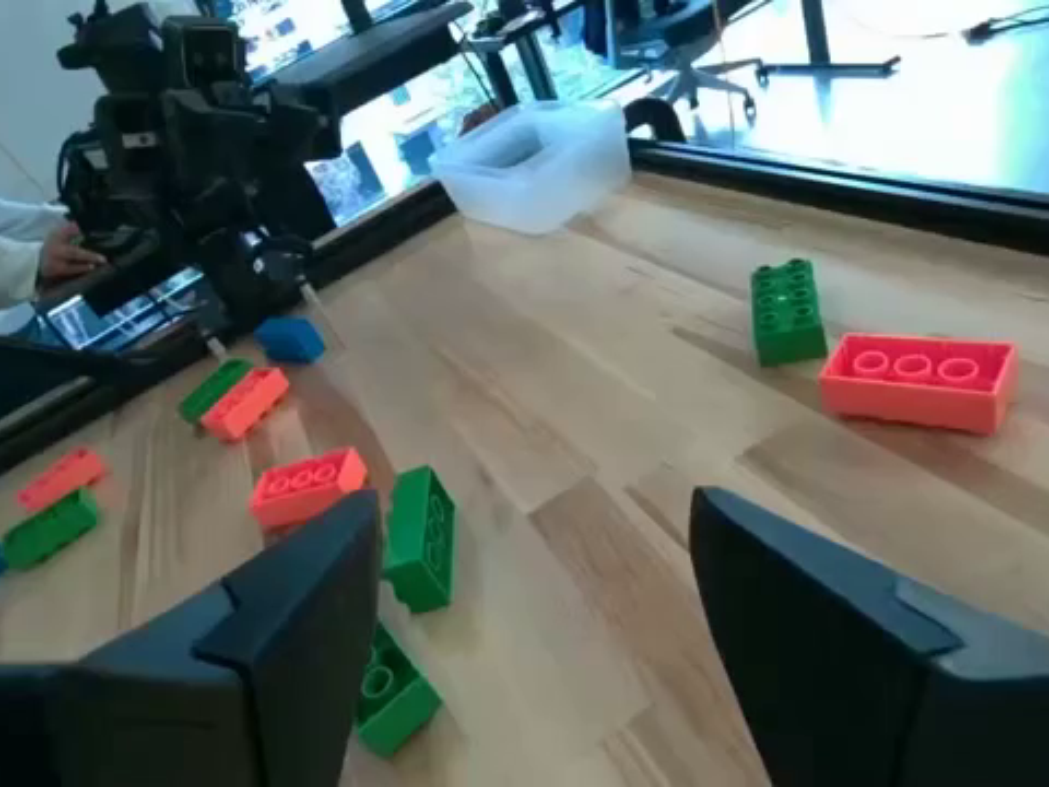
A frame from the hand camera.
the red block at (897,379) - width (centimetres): 3.7
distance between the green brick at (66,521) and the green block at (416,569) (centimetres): 34.2
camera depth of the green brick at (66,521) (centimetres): 51.5
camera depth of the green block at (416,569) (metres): 0.310
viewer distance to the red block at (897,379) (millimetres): 287
